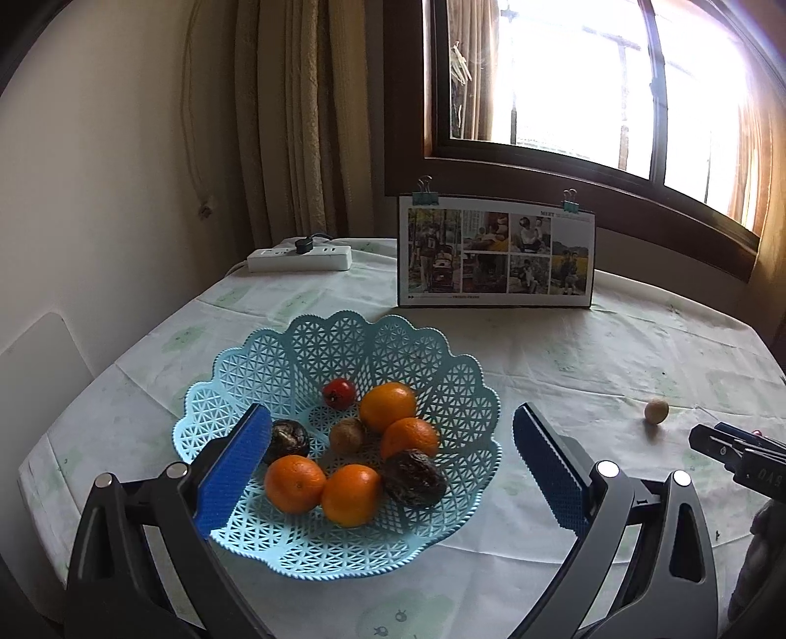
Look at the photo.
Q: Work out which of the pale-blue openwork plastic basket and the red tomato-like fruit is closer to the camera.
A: the pale-blue openwork plastic basket
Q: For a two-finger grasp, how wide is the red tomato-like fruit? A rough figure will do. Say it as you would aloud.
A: twenty-seven millimetres
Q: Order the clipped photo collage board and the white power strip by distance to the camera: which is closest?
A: the clipped photo collage board
